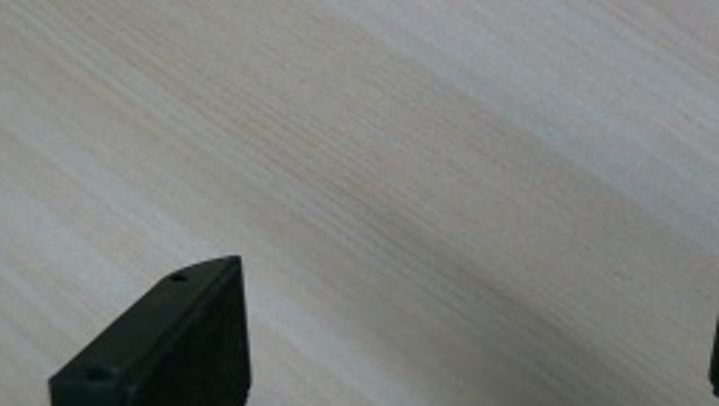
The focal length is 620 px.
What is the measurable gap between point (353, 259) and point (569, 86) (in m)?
0.073

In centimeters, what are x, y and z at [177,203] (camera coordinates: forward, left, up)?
(17.8, 5.0, 0.0)

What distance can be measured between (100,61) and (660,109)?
15.7cm

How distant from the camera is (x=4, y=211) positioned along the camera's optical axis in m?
0.188

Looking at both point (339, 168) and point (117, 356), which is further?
point (339, 168)

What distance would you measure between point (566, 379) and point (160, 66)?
5.56 inches

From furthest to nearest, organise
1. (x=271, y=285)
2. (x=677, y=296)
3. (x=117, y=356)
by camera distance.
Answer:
1. (x=271, y=285)
2. (x=677, y=296)
3. (x=117, y=356)

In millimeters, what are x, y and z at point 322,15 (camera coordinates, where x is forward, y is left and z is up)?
(179, 10, 52)

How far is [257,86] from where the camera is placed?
0.179 meters

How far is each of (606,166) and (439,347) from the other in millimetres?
64

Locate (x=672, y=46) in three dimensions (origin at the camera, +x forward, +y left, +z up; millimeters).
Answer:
(157, -82, 41)

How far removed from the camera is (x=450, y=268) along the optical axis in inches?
6.23

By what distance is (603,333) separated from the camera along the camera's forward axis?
0.147 meters

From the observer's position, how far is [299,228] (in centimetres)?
16.9

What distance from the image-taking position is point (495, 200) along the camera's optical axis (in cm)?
15.9

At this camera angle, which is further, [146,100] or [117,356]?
[146,100]

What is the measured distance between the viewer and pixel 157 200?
0.588ft

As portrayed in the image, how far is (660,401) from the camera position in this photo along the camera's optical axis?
0.141 metres

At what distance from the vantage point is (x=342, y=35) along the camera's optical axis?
177mm

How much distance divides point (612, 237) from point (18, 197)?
6.53 inches

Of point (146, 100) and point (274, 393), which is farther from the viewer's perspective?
point (146, 100)

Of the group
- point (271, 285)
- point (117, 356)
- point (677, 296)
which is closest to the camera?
point (117, 356)
